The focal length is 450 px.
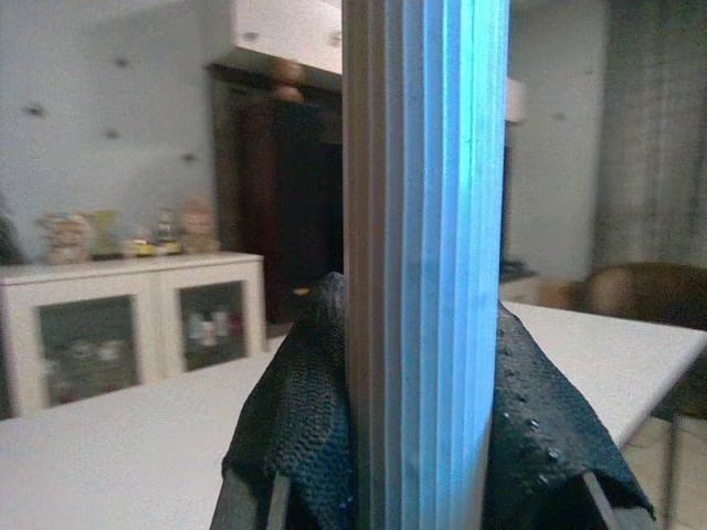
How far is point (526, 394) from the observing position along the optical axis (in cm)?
6.1

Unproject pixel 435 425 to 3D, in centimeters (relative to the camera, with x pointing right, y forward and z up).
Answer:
(1.0, 5.9, -2.1)

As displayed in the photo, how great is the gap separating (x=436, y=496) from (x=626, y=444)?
70.9cm

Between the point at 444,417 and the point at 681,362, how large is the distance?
1031 millimetres

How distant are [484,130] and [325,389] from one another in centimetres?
4.2

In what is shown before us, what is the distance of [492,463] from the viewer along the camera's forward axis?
61mm

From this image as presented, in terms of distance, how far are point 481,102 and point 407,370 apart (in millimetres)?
37

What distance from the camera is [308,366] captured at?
6.7cm

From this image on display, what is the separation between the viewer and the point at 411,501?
0.060 m

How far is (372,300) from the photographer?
0.061 m

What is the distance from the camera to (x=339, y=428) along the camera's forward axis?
0.060 meters

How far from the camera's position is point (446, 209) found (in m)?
0.058

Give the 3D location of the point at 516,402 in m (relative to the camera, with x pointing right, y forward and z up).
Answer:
(0.021, 0.060, -0.019)

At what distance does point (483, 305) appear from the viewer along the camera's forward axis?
0.200ft

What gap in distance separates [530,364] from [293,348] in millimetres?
36

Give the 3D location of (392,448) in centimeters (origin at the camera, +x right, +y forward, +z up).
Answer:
(0.4, 6.0, -2.5)

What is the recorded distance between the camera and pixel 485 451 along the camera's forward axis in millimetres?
62

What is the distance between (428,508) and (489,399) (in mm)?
17
